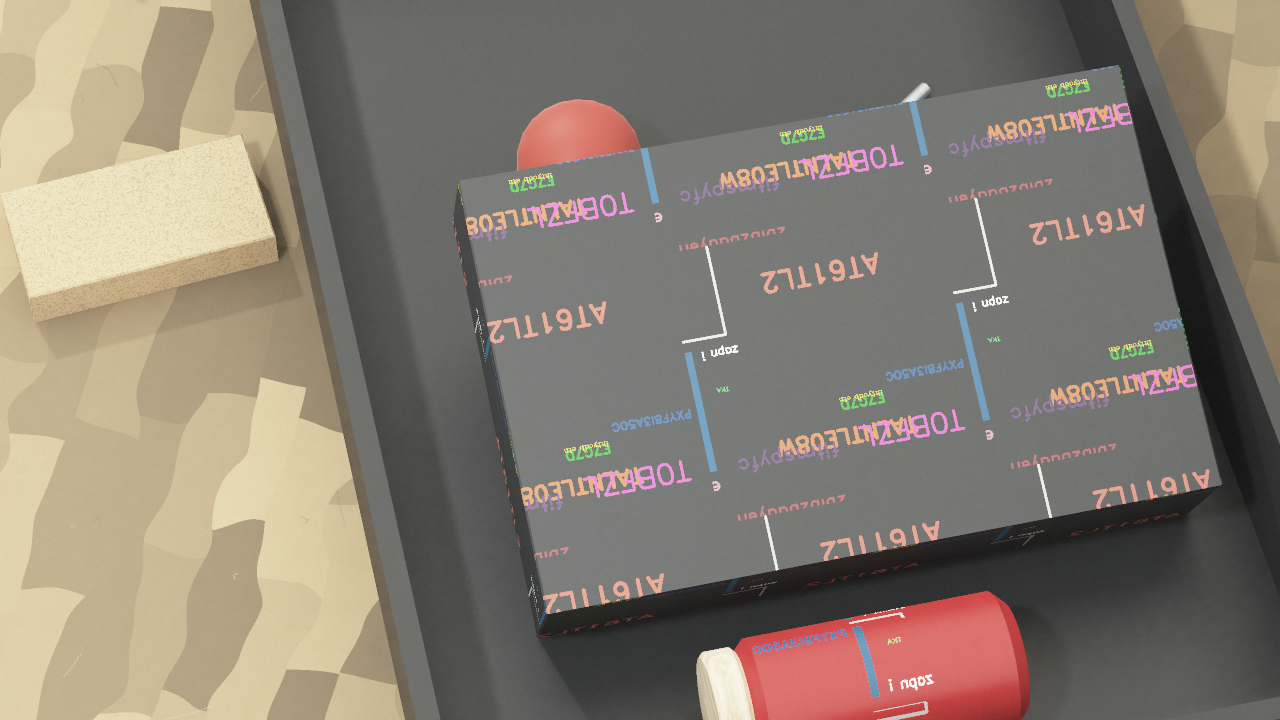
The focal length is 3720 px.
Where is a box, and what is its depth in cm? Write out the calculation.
Location: (139, 227)
Opposite edges: (17, 257), (261, 197)
Span in the image = √((261 - 17)² + (257 - 197)²) = 251 px
Physical span ≈ 11.6 cm
Depth = focal length · physical span / span in the image = 3720 · 11.6 / 251 = 171.9 cm
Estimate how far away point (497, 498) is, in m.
1.673
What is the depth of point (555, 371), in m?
1.597
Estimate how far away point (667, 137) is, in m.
1.785
